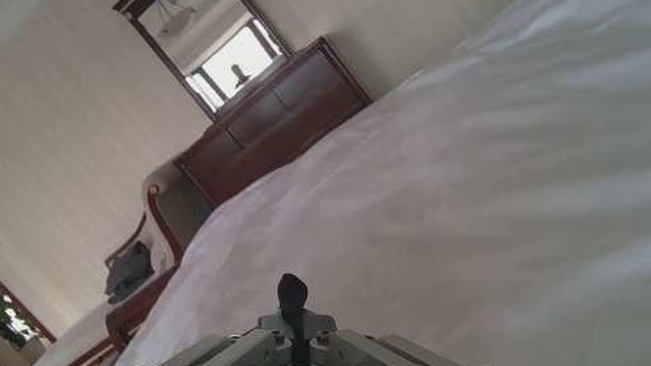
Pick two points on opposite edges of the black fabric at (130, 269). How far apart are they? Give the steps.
True span ≈ 39.2 cm
Edge pixels: (106, 289), (150, 254)
Span in the image = √((150 - 106)² + (289 - 254)²) = 56 px
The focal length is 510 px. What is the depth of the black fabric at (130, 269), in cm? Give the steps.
Distance from the camera = focal length × true span / span in the image = 510 × 39.2 / 56 = 357.0 cm
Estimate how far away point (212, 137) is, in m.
3.048
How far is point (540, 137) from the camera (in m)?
0.489
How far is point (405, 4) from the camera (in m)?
3.087
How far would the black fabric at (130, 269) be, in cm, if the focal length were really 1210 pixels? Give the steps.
Distance from the camera = focal length × true span / span in the image = 1210 × 39.2 / 56 = 847.0 cm
